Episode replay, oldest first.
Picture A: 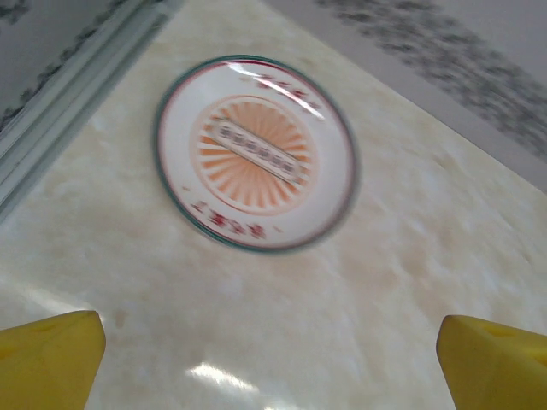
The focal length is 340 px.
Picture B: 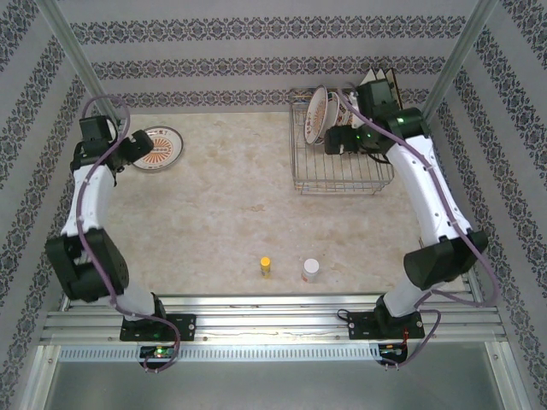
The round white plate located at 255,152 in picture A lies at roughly 13.2 inches from the camera.
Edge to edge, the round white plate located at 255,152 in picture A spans 7.7 inches.
